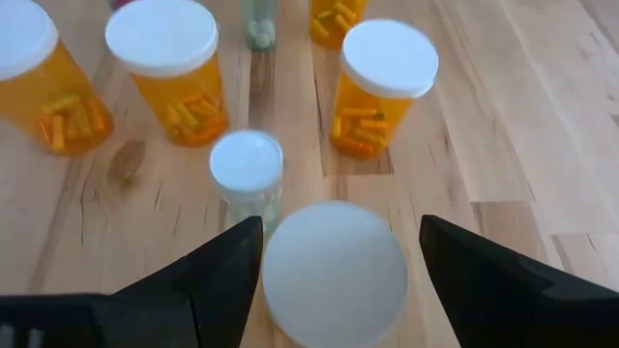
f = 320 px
Give the position of the bottle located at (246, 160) in the camera frame (x right, y down, z forward), in cm. -2.6, -0.5, 11.3
